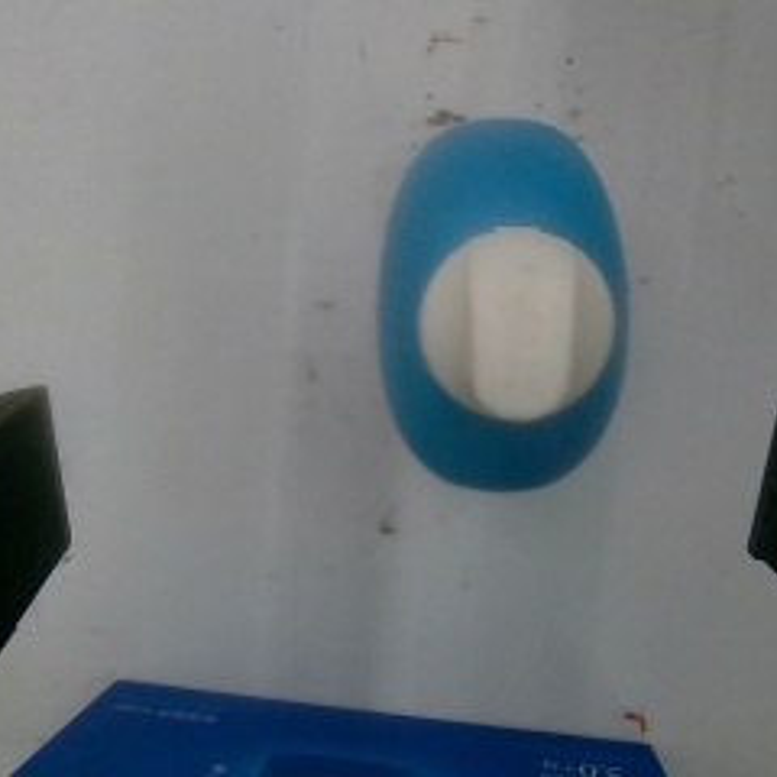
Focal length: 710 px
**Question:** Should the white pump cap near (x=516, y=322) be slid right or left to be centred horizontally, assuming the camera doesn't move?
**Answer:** left

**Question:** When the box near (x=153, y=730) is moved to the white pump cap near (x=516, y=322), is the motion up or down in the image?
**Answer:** up

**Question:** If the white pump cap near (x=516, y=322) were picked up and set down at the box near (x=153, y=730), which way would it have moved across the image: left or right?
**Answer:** left

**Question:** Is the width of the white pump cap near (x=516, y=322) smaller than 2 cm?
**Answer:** nope

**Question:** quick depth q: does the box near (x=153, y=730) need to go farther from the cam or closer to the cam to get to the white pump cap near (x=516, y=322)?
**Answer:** closer

